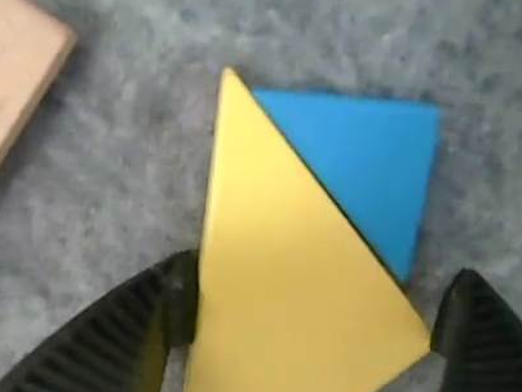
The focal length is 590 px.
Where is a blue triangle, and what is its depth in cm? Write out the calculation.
Position in the image: (367, 171)
Edges: (325, 188), (432, 104)
Apparent span = sqrt((432 - 325)**2 + (188 - 104)**2) = 136 px
Real span ~ 5.4 cm
Distance = focal length * real span / apparent span = 590 * 5.4 / 136 = 23.4 cm
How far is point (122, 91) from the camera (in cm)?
24.1
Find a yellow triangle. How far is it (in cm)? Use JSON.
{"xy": [295, 293], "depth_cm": 24.2}
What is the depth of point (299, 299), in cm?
24.2
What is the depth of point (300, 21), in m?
0.243
